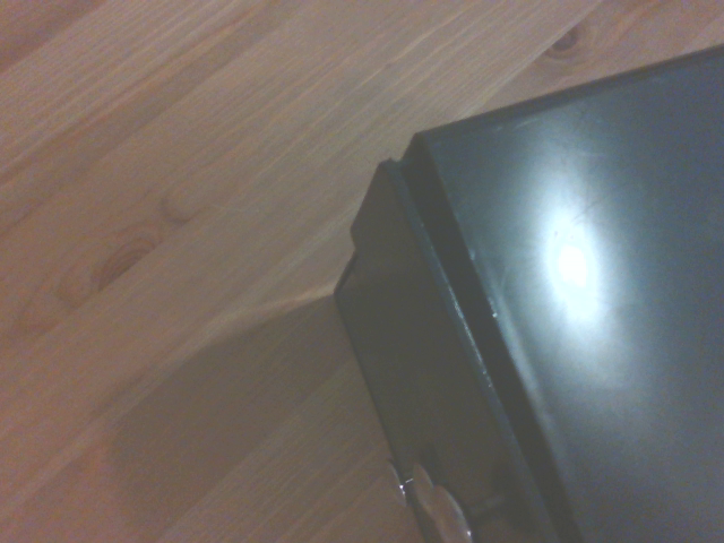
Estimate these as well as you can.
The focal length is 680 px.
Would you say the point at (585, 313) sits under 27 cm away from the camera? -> Yes.
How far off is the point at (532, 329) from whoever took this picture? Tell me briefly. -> It's about 14.8 cm away.
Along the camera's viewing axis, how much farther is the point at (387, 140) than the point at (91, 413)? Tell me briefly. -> Around 4.6 cm deeper.
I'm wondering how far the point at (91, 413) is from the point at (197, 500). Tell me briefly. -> The distance is about 5.6 cm.
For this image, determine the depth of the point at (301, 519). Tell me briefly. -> 28.1 cm or so.
